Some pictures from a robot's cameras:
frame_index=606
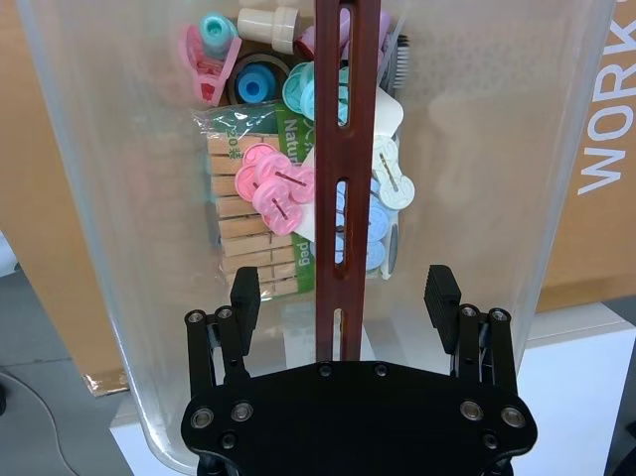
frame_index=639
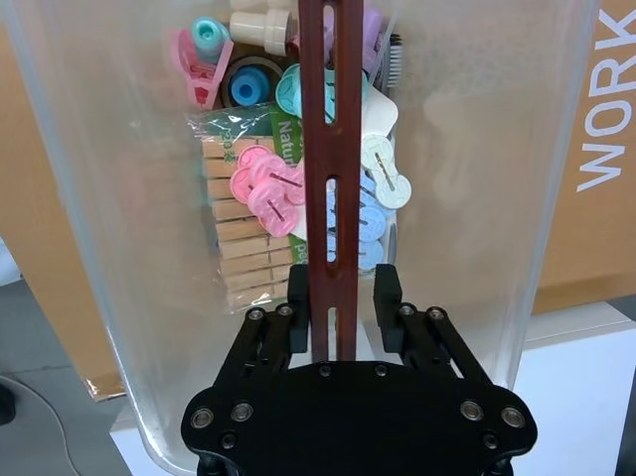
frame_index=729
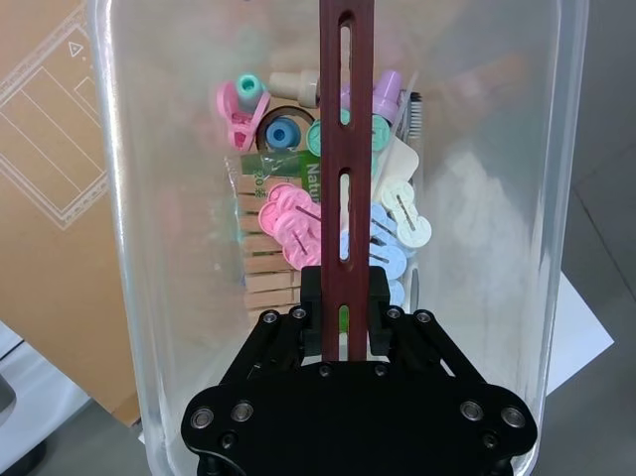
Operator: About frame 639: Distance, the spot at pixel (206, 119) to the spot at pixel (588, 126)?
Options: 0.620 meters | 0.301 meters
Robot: 0.301 meters
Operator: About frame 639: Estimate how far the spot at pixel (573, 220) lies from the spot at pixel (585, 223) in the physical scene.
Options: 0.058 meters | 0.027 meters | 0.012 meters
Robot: 0.012 meters
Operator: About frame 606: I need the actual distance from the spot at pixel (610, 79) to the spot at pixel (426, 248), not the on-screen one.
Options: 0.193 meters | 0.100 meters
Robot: 0.193 meters
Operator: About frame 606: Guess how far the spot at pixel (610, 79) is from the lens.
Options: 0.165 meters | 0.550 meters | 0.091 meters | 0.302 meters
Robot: 0.302 meters
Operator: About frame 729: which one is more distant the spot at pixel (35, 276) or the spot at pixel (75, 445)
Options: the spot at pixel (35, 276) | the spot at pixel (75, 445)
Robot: the spot at pixel (75, 445)
